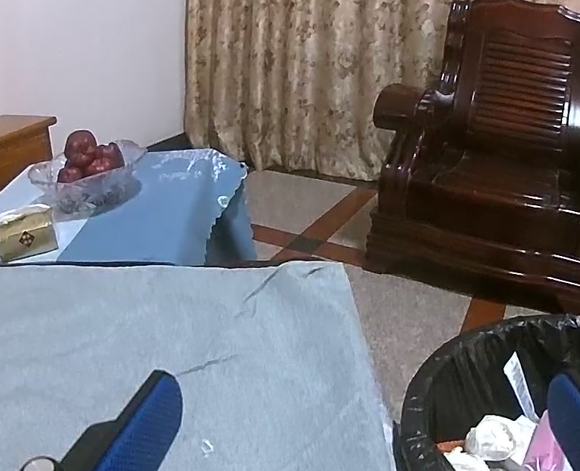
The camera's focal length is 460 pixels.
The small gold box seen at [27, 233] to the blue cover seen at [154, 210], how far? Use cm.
Approximately 26.0 centimeters.

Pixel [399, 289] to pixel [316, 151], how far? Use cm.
Approximately 116.8 centimeters.

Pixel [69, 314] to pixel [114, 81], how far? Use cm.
Approximately 193.1 centimeters.

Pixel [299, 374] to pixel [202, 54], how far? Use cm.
Approximately 245.8 centimeters.

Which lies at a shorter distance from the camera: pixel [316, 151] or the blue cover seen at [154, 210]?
The blue cover seen at [154, 210].

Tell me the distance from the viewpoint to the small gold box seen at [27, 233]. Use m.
Roughly 0.698 meters.

